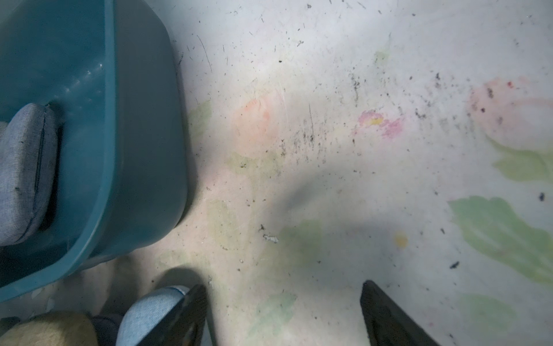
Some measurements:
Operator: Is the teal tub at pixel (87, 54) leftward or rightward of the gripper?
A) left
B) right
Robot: A
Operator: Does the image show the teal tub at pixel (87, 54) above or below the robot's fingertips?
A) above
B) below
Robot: A
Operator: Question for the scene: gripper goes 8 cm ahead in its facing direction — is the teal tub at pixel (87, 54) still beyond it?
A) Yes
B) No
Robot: A
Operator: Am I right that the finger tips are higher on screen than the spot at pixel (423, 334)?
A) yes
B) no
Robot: A
